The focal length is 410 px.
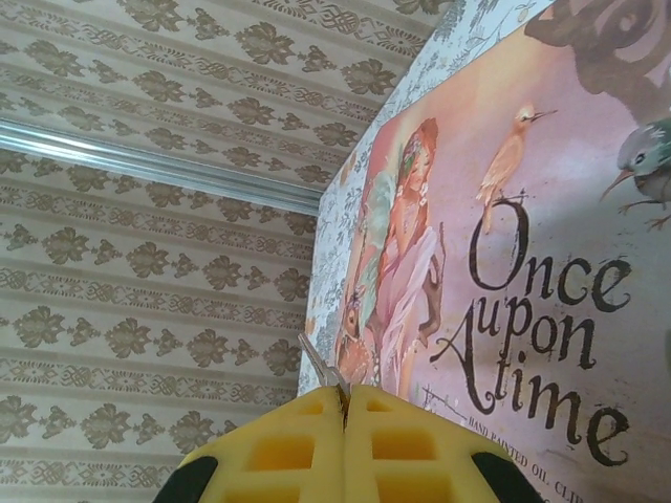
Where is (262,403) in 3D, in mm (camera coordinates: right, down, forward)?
(-137, 277, 739)

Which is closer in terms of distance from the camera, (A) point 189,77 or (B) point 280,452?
(B) point 280,452

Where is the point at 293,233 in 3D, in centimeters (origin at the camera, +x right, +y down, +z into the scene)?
(-9.4, -3.7, 84.9)

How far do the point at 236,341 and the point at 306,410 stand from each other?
714 millimetres

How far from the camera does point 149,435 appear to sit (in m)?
0.67

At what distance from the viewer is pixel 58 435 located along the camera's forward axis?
0.64 m

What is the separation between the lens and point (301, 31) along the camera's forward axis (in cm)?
47.8

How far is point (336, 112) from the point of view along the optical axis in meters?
0.61

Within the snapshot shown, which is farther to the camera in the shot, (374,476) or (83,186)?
(83,186)

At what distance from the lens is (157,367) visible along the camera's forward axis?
0.70 meters

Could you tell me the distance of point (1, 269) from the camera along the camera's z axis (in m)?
0.67

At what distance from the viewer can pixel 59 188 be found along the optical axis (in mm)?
734

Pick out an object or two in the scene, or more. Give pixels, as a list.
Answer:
- thin silvery metal key (320, 371)

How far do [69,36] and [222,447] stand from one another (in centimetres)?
63.3

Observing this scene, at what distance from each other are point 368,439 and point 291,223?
798mm

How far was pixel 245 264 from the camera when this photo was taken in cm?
80.2

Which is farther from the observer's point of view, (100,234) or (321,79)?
(100,234)

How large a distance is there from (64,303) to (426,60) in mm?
680
